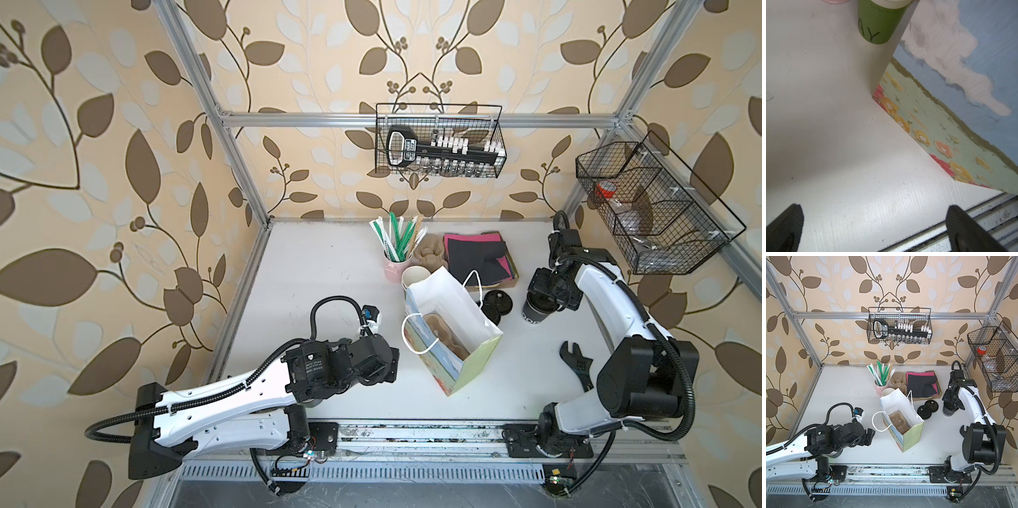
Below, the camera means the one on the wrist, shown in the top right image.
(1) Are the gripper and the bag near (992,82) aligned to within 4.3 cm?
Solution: no
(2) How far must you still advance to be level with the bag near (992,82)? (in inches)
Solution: 2.0
